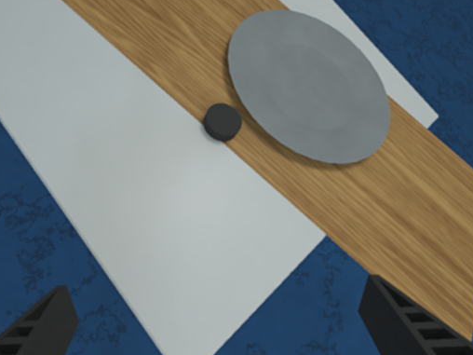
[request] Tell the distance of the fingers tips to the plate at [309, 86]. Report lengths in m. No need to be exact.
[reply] 0.37 m
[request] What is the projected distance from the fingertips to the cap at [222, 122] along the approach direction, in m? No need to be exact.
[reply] 0.24 m
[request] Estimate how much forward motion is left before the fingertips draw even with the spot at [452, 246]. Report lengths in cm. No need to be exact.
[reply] 22 cm
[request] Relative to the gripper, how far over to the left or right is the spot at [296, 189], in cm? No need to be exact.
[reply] 10 cm to the right
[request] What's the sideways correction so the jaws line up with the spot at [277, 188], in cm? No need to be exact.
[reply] 8 cm to the right
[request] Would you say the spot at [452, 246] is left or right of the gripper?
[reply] right
